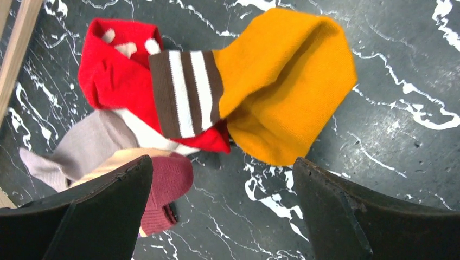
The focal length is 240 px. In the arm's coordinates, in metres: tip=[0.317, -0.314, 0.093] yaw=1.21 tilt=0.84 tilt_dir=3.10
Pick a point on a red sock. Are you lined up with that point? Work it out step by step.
Red sock: at (114, 75)
Where the gripper would land if lowered vertically: (243, 147)
Error right in the image ≈ -0.103 m
Error up in the image ≈ 0.061 m
Image right, in the arm's axes = (cos(yaw), sin(yaw)) = (cos(1.21), sin(1.21)) = (0.353, 0.936)
Image up, in the arm's axes = (-sin(yaw), cos(yaw)) = (-0.936, 0.353)
Move = error right * image right + error up * image up = -0.103 * (0.353, 0.936) + 0.061 * (-0.936, 0.353) = (-0.093, -0.075) m
Target = tip + move = (0.317, -0.314) + (-0.093, -0.075) = (0.224, -0.389) m
Distance to move = sqrt((-0.093)^2 + (-0.075)^2) = 0.119 m
Lined up (within 0.02 m)? 0.119 >= 0.02, so no
